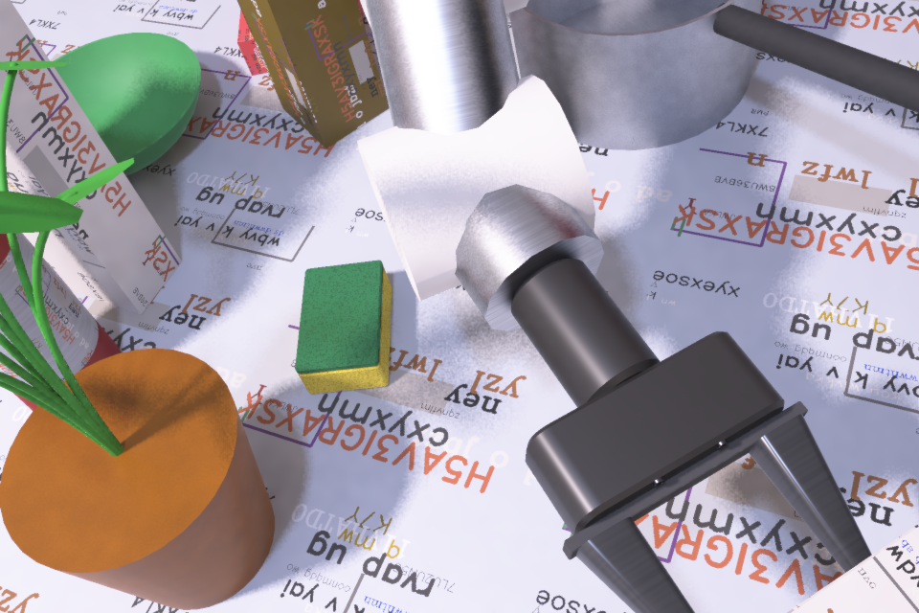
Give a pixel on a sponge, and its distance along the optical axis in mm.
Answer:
(345, 328), 640 mm

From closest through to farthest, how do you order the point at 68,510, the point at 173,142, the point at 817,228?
1. the point at 68,510
2. the point at 817,228
3. the point at 173,142

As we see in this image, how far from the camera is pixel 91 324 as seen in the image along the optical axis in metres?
0.660

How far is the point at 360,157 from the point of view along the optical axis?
0.788 m

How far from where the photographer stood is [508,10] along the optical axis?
0.605 meters

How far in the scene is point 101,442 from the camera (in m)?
0.489

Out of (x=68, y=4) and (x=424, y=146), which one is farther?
(x=68, y=4)

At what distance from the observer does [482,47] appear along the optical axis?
1.496ft

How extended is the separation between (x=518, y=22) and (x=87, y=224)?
1.152ft

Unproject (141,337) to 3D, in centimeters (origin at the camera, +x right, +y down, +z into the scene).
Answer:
(-24.6, 2.4, 71.1)

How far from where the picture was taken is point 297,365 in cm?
62.8

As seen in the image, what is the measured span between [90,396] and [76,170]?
181mm

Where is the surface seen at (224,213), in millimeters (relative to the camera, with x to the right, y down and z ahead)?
(-198, -79, 776)

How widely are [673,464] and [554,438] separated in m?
0.051

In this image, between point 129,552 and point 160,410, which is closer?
point 129,552

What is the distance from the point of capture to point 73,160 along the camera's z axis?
0.624 m

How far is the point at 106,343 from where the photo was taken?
67.8 cm

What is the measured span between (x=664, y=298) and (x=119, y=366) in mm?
364
